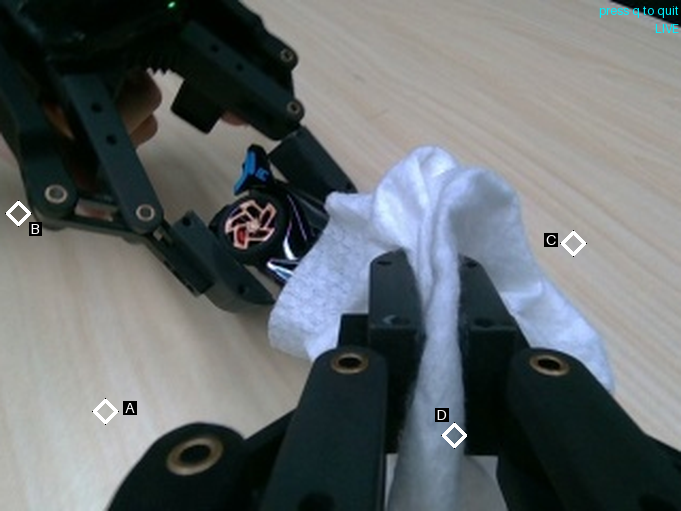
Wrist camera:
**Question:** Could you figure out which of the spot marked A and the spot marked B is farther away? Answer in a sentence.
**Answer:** Between the spot marked A and the spot marked B, the more distant from the lens is the spot marked B.

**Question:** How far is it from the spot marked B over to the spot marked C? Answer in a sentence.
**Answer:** Between the spot marked B and the spot marked C, the distance is 276 mm.

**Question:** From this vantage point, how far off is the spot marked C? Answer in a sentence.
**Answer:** Seen from the camera, the spot marked C lies at a depth of 211 mm.

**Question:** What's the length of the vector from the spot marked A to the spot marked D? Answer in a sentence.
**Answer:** The spot marked A and the spot marked D sit about 149 mm from each other.

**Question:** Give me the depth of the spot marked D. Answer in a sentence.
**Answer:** In this image, the depth of the spot marked D is roughly 71 mm.

